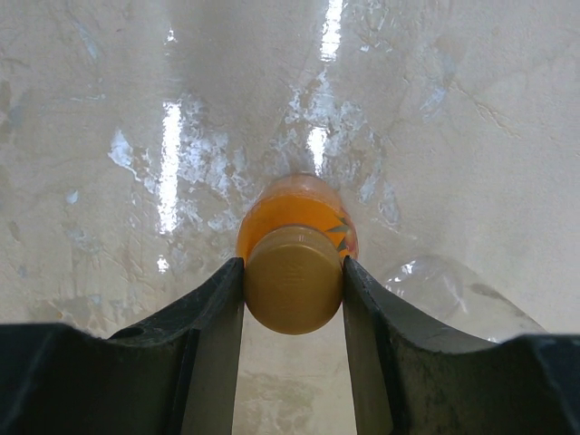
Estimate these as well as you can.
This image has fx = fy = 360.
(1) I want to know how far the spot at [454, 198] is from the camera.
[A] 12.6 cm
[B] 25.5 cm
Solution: B
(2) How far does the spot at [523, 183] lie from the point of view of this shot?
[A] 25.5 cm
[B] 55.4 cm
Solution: A
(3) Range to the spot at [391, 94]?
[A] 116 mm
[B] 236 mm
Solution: B
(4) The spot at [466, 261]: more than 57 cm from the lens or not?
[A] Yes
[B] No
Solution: B
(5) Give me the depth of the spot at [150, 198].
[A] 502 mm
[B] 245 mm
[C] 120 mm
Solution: B
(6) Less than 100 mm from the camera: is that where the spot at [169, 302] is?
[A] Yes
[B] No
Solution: B
